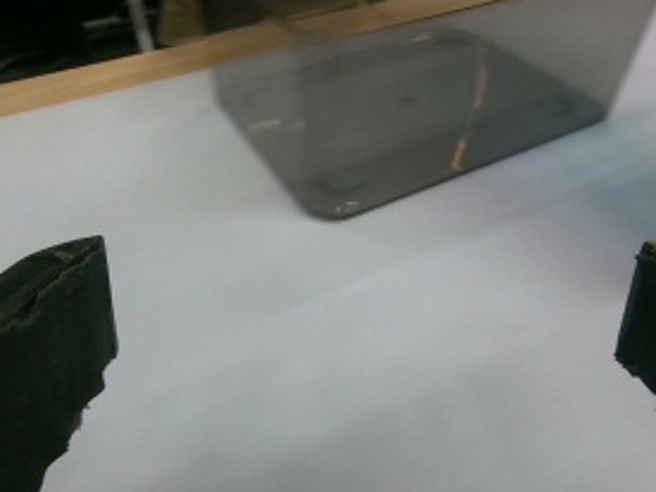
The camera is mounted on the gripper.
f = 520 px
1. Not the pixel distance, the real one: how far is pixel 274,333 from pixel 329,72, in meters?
Approximately 0.113 meters.
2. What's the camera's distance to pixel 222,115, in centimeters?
Approximately 34.5 centimeters.
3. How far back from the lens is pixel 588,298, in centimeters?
Approximately 23.4 centimeters.
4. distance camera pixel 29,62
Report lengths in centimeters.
Approximately 151.3 centimeters.
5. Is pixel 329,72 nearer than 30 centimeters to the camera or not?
Yes.
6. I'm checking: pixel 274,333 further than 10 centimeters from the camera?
Yes.
